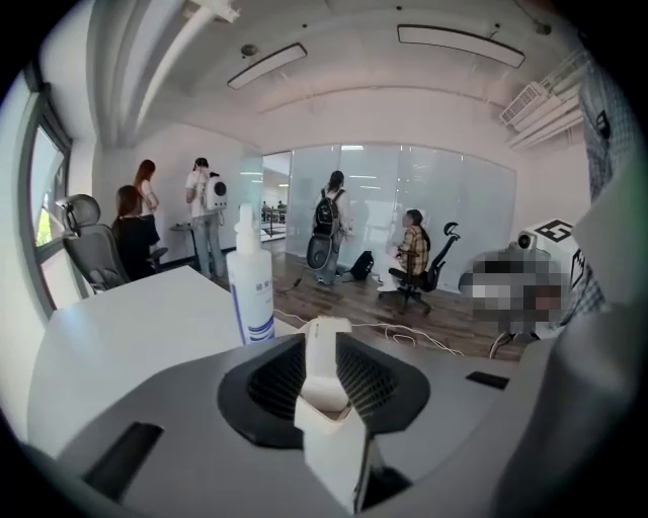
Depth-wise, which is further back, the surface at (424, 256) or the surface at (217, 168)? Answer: The surface at (217, 168)
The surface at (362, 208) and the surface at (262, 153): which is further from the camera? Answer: The surface at (262, 153)
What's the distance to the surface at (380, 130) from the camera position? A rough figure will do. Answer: 2.2 m
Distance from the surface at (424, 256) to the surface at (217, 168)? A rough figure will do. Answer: 3.8 m
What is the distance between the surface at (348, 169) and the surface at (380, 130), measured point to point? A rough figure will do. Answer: 1.0 m
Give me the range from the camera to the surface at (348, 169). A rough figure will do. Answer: 2.7 m
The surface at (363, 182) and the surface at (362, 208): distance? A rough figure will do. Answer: 0.5 m
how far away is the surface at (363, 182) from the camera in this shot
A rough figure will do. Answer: 2.6 m
